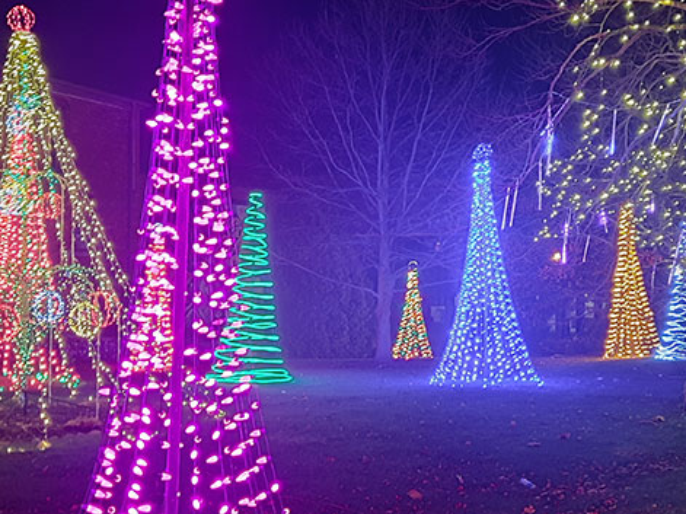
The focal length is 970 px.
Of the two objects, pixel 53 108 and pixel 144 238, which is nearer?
pixel 144 238

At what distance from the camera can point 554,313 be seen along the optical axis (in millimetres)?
31031

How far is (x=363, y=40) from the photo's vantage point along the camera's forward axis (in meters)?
26.0

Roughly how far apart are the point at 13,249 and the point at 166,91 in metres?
9.26

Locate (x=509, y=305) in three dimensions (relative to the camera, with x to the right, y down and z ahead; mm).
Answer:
(3516, 1017, 20362)

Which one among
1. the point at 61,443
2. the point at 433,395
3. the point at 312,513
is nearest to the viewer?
the point at 312,513

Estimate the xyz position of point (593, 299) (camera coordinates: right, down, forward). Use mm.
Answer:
(8239, 1386, 31479)

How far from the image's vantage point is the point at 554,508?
348 inches

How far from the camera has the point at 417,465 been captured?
1095 cm

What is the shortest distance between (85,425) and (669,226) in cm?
864

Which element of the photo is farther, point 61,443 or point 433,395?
point 433,395

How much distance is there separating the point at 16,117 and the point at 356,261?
15429mm

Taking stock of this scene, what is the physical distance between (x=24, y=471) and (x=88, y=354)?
1234 cm

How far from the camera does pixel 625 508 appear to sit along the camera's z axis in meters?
8.72

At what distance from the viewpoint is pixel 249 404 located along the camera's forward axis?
6873 millimetres

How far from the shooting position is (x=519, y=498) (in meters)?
9.30

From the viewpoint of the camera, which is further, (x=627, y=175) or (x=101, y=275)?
(x=101, y=275)

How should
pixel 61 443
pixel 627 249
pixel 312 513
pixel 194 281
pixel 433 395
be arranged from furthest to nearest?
pixel 627 249 → pixel 433 395 → pixel 61 443 → pixel 312 513 → pixel 194 281

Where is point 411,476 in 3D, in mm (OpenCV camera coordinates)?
(737, 2369, 10351)

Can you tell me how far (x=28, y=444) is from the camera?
12154 millimetres

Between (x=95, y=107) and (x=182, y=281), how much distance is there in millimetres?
22344

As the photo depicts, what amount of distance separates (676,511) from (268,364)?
13767 millimetres

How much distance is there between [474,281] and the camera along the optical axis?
2007cm
